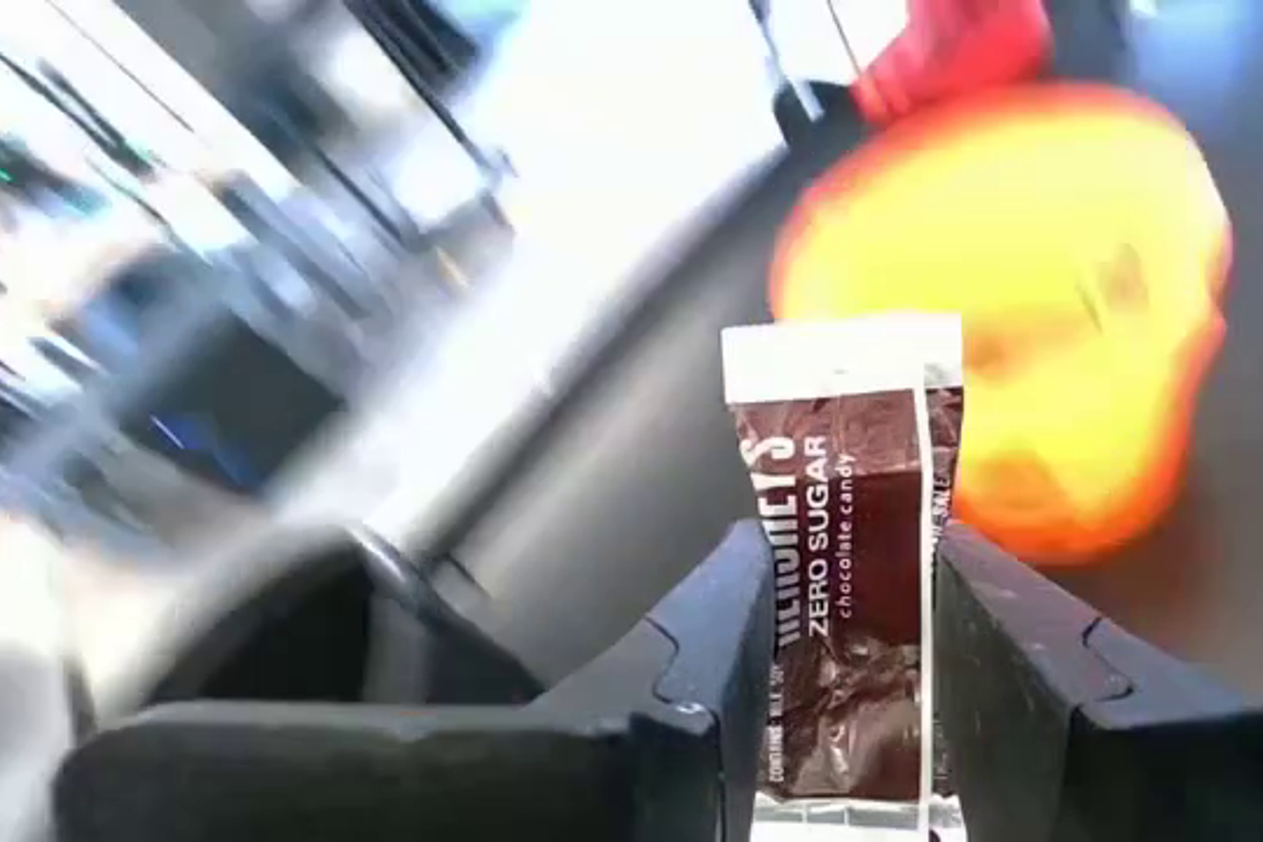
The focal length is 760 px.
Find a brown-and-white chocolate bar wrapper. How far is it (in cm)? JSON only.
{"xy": [843, 387], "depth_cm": 9.2}
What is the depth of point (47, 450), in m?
2.774
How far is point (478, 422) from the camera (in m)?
2.237
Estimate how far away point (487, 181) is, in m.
3.340
